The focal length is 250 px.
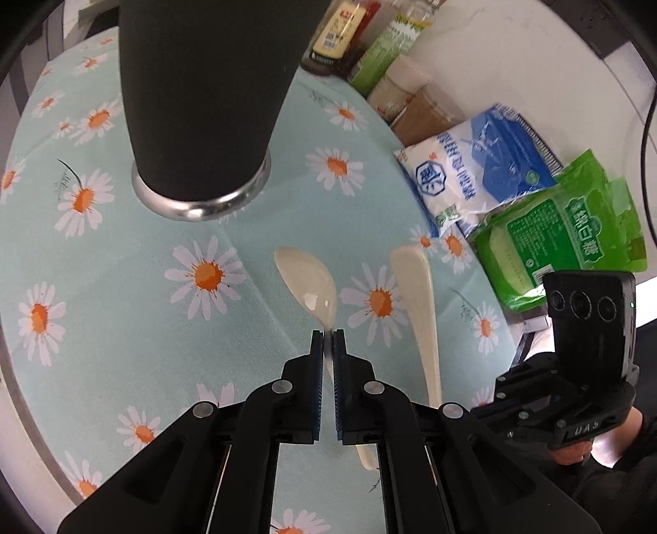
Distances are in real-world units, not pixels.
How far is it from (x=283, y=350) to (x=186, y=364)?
2.59 inches

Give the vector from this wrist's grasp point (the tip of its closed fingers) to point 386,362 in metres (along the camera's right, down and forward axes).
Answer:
(0.045, 0.035, 0.060)

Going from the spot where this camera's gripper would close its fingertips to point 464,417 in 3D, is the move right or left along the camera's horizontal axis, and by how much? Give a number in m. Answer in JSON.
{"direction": "right", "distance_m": 0.041}

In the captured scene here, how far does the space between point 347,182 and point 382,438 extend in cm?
21.4

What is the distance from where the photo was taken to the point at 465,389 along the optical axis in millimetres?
218

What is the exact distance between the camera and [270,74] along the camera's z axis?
0.09 metres

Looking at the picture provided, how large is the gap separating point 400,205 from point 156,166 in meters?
0.22

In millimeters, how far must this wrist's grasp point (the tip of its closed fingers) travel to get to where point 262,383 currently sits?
59

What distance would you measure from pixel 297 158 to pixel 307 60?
0.639 ft

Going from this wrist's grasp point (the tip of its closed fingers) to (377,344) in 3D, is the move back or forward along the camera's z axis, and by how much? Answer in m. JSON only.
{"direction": "forward", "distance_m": 0.062}

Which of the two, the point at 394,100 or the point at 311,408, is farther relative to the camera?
the point at 394,100

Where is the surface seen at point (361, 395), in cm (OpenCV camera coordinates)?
(1.0, 4.0, 7.7)

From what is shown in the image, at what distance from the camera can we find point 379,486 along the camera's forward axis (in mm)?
153

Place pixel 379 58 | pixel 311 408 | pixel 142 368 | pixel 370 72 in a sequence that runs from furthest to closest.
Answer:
pixel 370 72
pixel 379 58
pixel 142 368
pixel 311 408

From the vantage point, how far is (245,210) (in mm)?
179

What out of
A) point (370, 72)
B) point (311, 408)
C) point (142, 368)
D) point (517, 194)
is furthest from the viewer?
point (370, 72)

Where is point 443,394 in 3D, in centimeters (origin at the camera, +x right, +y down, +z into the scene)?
(10.7, 11.3, 20.5)

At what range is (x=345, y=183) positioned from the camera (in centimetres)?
22.7

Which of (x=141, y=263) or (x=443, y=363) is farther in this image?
(x=443, y=363)

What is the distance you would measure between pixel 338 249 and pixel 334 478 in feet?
0.59

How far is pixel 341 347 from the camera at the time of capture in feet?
0.35

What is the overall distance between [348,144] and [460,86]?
18.8 centimetres

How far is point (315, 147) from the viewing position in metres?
0.23

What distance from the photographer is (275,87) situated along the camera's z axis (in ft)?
0.33

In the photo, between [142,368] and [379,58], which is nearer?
[142,368]

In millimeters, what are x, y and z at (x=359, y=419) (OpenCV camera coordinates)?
(9, 45, 70)

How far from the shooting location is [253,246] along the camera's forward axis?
17.4 centimetres
